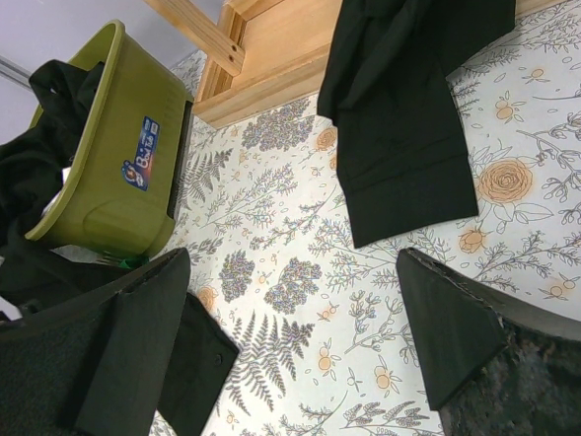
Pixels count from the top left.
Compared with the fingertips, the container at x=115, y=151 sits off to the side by 24.1 cm left.
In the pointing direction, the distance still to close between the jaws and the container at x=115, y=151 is 30.1 cm.
